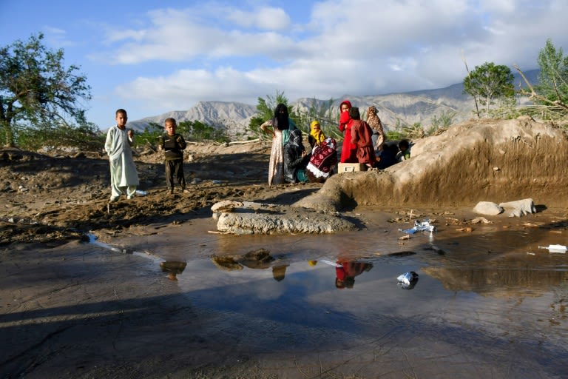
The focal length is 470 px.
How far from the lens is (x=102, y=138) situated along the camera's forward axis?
1623cm

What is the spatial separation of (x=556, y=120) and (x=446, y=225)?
3.27 metres

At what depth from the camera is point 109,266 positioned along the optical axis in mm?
4434

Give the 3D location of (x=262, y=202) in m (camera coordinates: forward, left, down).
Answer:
(7.64, 0.35, 0.21)

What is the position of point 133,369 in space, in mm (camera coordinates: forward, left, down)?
(2416, 769, 916)

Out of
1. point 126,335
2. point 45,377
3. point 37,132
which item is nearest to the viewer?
point 45,377

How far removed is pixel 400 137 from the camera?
1280 centimetres

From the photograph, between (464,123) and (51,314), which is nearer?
(51,314)

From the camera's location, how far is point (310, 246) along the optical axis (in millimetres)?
5164

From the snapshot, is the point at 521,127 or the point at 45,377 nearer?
the point at 45,377

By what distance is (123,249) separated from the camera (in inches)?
205

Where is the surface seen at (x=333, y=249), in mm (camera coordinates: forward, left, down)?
(5023, -522, 640)

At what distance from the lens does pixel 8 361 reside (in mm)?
2520

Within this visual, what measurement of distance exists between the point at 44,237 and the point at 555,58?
14.6 meters

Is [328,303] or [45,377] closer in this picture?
[45,377]

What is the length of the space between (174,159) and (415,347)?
6580mm

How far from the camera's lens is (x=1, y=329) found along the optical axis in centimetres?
294

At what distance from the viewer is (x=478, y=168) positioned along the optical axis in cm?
687

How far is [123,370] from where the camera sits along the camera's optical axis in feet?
7.88

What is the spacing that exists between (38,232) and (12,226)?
468 millimetres

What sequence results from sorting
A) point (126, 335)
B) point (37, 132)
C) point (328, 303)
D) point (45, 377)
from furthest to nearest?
point (37, 132) → point (328, 303) → point (126, 335) → point (45, 377)

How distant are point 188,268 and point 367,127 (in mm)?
4852

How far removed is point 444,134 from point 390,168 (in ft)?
3.97
